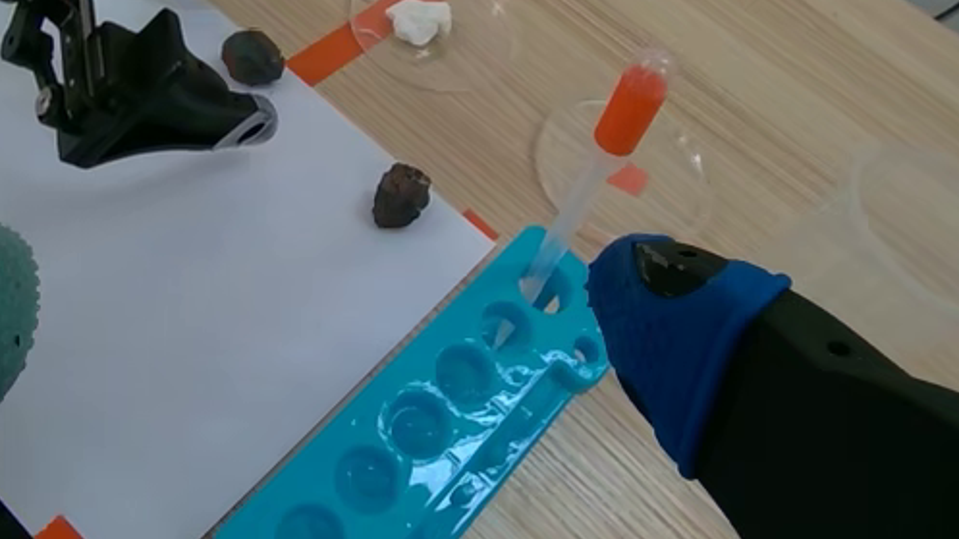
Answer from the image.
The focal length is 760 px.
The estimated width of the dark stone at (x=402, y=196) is 2.4 cm.
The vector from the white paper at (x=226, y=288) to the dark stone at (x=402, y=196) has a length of 8.3 cm.
